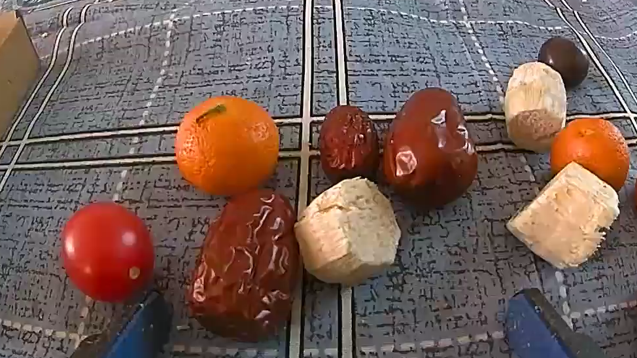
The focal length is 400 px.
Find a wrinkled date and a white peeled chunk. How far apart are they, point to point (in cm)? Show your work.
Wrinkled date: pixel (248, 267), depth ≈ 9.6 cm
White peeled chunk: pixel (346, 235), depth ≈ 10.2 cm
Offset across the image ≈ 2.5 cm
Depth offset = 10.2 − 9.6 = 0.6 cm
Distance = √(offset across the image² + depth offset²) = √(2.5² + 0.6²) = 2.6 cm
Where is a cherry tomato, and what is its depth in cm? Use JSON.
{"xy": [106, 247], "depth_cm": 9.7}
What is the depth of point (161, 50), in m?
0.183
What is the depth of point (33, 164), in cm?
14.5
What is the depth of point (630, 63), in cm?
18.6
